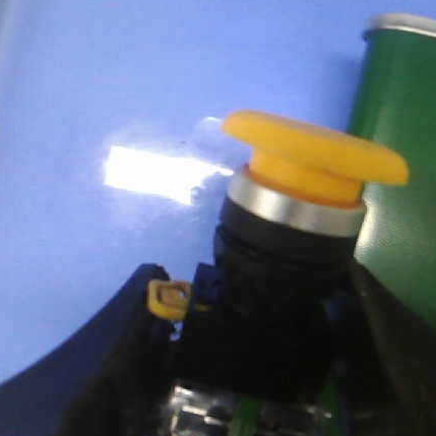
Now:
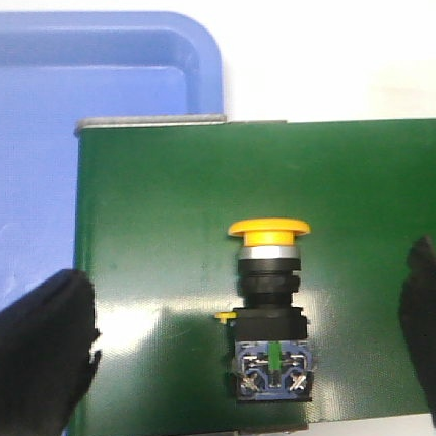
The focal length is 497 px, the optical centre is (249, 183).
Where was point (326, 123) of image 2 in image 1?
out of view
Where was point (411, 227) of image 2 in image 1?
out of view
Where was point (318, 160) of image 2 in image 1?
out of view
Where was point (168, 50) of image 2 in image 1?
out of view
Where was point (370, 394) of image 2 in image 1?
out of view
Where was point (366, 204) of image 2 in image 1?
out of view
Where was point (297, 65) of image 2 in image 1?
out of view
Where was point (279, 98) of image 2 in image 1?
out of view
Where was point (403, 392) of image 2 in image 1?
out of view
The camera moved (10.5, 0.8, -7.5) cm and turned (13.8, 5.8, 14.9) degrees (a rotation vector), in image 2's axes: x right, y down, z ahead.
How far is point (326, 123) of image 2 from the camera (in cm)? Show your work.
In image 1: out of view, so can't triangulate
Depth by eye ≈ 27.0 cm
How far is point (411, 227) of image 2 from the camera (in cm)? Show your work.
In image 1: out of view, so can't triangulate
Depth by eye ≈ 25.7 cm
